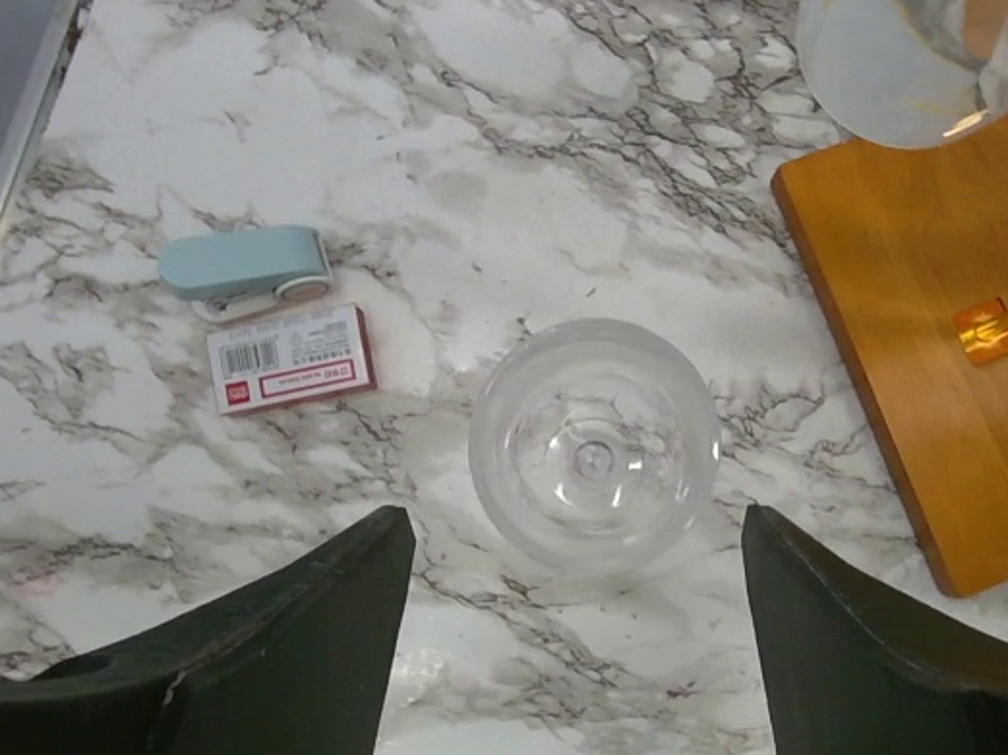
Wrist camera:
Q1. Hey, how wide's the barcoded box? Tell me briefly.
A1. My estimate is 3.9 cm.

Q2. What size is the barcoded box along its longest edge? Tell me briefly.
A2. Maybe 7.0 cm.

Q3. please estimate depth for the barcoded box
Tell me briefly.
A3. I'd estimate 33.7 cm.

